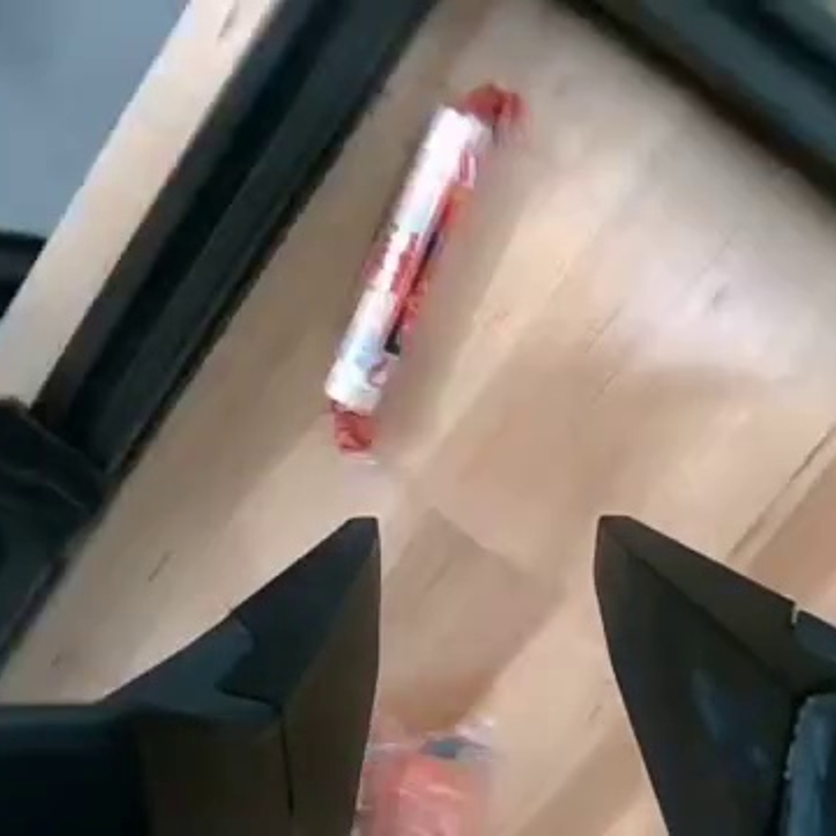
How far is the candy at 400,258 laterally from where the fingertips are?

left: 0.7 in

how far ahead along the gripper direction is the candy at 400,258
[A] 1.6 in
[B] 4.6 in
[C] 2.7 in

C

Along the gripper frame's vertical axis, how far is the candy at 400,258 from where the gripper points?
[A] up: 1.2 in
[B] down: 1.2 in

A

